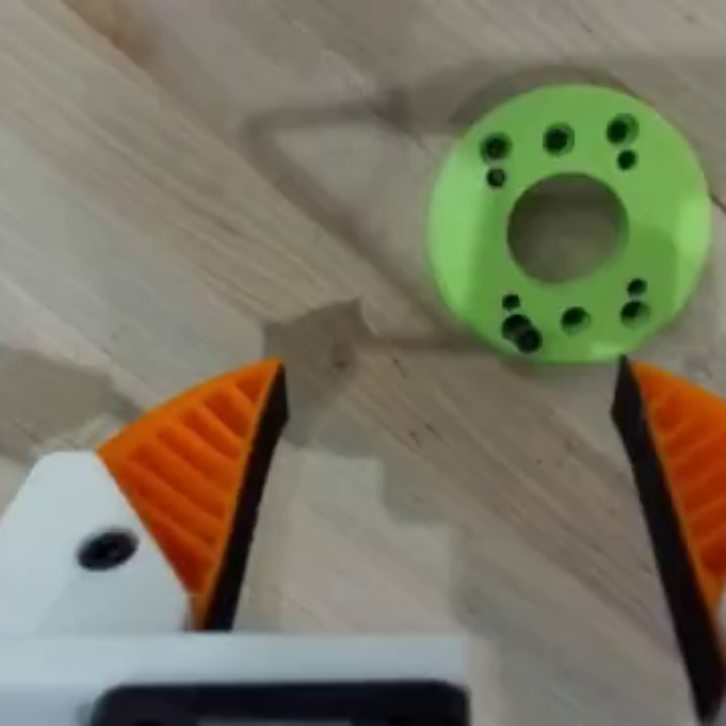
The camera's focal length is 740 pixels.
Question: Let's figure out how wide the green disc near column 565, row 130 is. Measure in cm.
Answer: 8.8 cm

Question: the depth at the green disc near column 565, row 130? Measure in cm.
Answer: 22.8 cm

